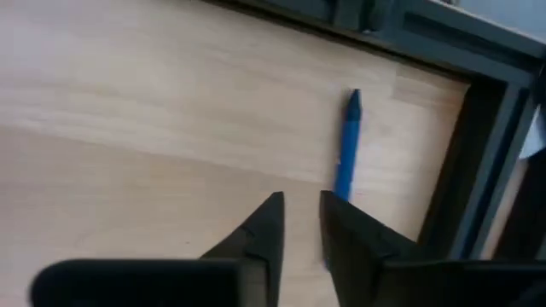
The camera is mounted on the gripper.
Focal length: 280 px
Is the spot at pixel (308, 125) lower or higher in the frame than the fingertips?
Higher
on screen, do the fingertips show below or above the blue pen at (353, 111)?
Below
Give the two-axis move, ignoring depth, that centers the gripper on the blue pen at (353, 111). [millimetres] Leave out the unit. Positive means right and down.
[+26, -30]
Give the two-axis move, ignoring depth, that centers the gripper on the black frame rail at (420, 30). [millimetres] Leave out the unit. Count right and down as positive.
[+48, -64]
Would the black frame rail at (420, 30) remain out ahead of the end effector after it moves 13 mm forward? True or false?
True
